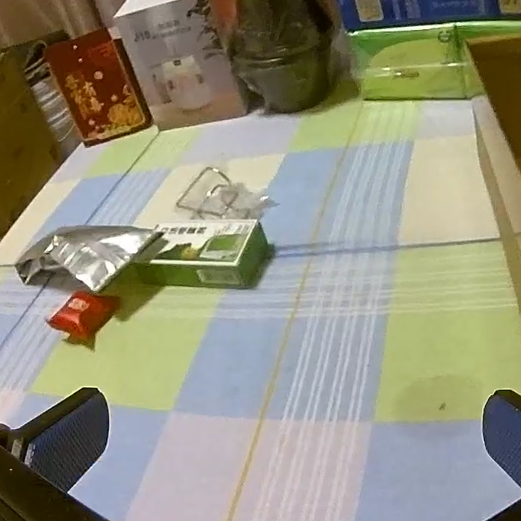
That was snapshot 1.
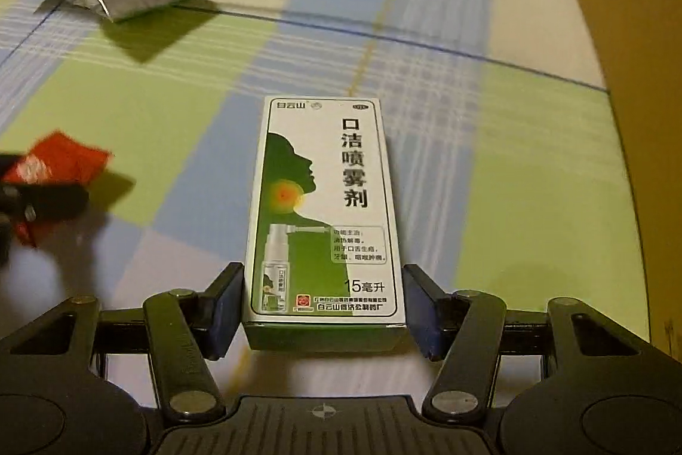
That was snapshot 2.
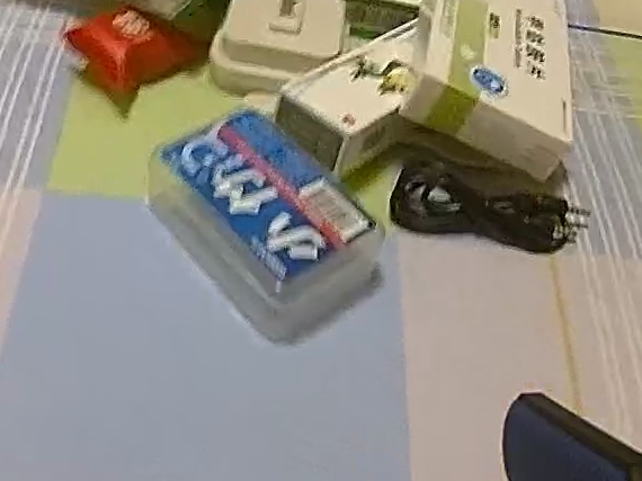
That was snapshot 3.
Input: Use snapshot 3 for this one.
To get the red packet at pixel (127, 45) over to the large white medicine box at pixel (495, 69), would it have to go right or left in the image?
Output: right
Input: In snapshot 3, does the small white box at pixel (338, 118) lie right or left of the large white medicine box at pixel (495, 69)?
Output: left
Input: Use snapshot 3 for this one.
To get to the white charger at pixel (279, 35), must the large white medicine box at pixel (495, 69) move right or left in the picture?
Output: left
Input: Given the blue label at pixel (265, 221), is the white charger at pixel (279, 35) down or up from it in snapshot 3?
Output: up
